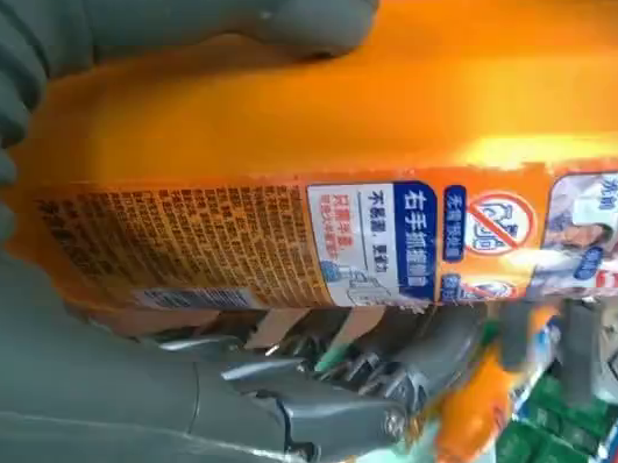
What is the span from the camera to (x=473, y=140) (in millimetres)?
98

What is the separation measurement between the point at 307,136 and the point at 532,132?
45 mm

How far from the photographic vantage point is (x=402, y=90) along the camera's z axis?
0.338 ft

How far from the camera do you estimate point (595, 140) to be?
0.09 m

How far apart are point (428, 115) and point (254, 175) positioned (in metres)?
0.04

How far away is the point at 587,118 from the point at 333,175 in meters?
0.05

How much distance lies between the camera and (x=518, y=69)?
0.10 m

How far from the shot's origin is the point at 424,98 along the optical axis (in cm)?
10.2

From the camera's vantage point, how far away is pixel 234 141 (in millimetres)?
107

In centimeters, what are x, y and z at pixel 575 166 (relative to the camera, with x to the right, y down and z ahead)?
(5.3, -1.3, 9.5)

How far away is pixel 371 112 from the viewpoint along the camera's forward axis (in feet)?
0.34

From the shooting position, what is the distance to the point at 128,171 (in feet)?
0.36

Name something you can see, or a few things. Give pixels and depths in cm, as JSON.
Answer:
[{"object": "bottle", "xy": [425, 122], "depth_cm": 10.1}]

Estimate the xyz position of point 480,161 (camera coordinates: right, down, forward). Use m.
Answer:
(0.034, -0.014, 0.098)
